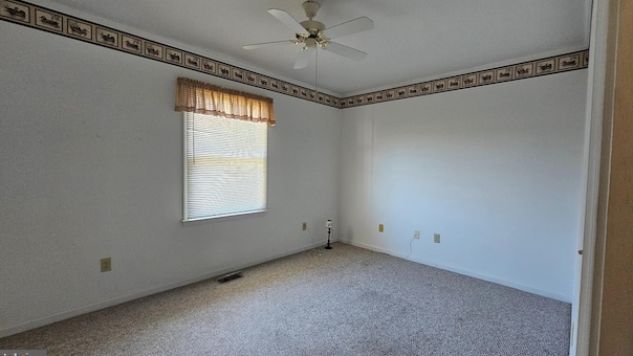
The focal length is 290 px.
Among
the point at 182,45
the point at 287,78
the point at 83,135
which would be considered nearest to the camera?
the point at 83,135

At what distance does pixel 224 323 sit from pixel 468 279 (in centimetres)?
270

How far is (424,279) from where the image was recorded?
330 centimetres

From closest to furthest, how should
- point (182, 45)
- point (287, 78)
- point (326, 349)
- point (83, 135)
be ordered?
point (326, 349) → point (83, 135) → point (182, 45) → point (287, 78)

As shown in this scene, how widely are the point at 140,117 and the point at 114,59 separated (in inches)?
20.5

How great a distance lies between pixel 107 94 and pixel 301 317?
2.54 metres

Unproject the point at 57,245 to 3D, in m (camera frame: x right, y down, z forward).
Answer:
(-2.05, 0.54, 2.33)

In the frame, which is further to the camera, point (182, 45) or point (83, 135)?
point (182, 45)

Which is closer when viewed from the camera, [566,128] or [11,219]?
[11,219]

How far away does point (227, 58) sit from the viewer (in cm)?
329

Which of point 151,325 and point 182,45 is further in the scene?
point 182,45

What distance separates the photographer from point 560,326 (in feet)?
7.70

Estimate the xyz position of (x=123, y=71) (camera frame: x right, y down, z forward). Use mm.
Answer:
(-1717, -945, 2620)

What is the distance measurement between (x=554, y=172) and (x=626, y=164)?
328 cm

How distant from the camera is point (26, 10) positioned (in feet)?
7.14

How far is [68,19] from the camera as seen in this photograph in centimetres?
234

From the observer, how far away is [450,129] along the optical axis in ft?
11.8

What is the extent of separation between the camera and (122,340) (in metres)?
2.11

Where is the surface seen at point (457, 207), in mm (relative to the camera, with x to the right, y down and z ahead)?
(1743, 369, 3552)

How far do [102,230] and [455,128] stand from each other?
12.7 ft

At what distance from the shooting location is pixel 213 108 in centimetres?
317

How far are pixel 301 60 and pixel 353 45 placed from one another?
2.12 feet

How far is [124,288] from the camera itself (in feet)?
8.76
